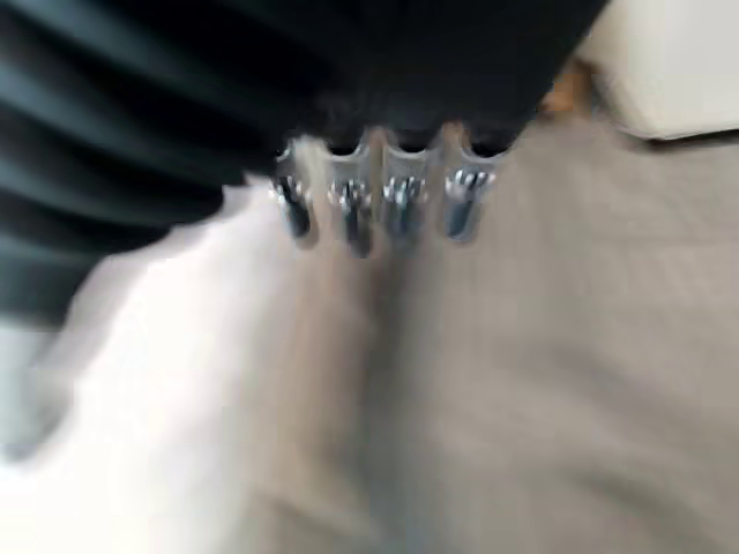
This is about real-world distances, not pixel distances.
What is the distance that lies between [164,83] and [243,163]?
0.046ft

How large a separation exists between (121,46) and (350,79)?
0.030 m

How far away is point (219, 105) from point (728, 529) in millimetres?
296

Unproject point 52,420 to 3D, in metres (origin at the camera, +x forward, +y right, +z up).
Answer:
(0.250, -0.205, -0.086)

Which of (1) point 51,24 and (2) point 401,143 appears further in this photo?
(2) point 401,143

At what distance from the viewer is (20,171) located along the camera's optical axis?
2.04 inches

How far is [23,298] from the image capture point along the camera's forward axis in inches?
3.91

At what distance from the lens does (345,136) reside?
0.079 m

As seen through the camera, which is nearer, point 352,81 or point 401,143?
point 352,81

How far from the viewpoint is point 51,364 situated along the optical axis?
14.5 centimetres

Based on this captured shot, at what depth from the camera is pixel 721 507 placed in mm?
193

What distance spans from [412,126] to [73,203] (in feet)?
0.191

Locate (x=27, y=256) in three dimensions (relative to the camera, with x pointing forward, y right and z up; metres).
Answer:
(0.083, -0.074, 0.009)

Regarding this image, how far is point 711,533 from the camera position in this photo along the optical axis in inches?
7.35

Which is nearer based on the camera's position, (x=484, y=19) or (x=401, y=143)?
(x=484, y=19)

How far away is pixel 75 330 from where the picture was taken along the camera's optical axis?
0.132 meters

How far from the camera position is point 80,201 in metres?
0.057

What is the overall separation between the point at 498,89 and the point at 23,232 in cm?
9.2

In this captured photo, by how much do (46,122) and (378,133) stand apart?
0.288 feet

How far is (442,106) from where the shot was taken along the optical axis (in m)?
0.063

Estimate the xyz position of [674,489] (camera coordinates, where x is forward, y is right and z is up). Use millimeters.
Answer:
(204, 182, -110)
